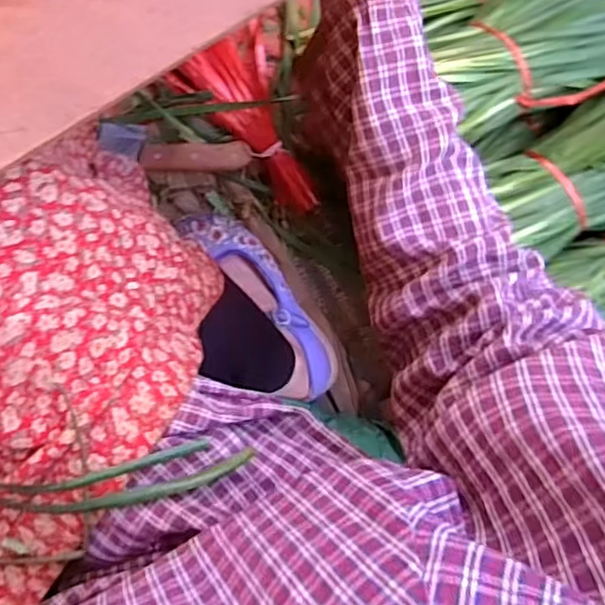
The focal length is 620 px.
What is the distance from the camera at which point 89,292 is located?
36.1 centimetres

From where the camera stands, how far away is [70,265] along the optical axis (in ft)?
1.155

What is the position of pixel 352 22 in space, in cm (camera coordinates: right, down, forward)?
(2.8, -16.7, 35.0)

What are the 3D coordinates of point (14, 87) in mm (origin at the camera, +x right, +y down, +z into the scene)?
(-138, -104, 271)

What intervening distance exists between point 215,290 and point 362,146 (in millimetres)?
182

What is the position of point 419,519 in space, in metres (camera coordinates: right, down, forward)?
(0.039, 0.074, 0.234)

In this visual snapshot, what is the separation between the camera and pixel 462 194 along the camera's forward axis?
36.4cm

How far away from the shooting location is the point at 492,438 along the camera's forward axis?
28.1 cm

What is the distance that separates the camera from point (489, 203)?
392mm

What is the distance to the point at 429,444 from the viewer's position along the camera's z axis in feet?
1.049

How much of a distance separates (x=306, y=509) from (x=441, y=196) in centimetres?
19.5

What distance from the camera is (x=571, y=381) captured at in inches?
11.18

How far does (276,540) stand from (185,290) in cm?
22.8

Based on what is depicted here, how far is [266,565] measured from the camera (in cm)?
24.9

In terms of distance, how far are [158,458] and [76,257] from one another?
12.5cm

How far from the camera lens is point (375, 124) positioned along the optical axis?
1.167 feet
